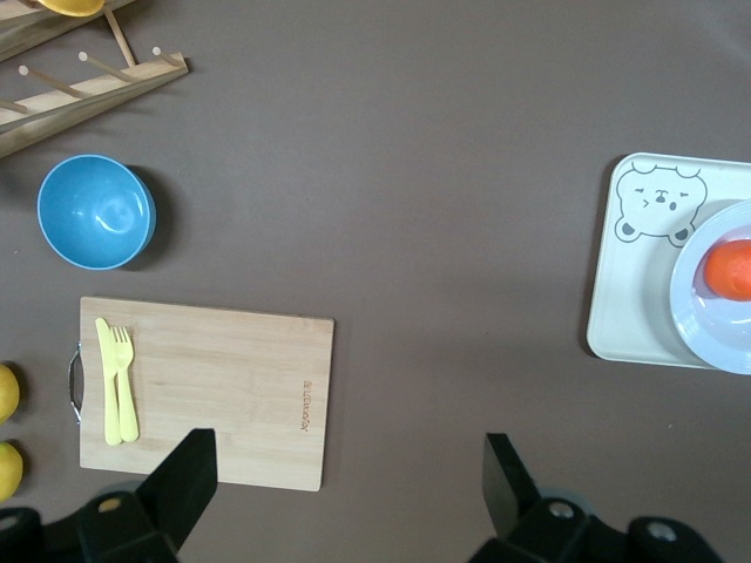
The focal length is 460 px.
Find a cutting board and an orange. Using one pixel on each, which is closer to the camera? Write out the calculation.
Cutting board: at (243, 374), depth ≈ 59.6 cm
Orange: at (729, 260), depth ≈ 53.1 cm
Depths: 53.1 < 59.6
Closer: orange
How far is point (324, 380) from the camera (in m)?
0.595
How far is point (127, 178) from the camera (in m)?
0.544
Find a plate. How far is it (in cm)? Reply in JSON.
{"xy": [712, 323], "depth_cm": 59.0}
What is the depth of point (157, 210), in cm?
58.3
